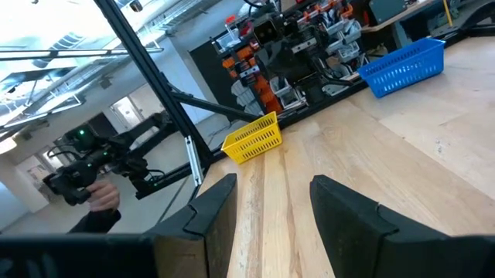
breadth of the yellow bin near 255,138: 143 millimeters
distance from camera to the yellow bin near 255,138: 602 millimeters
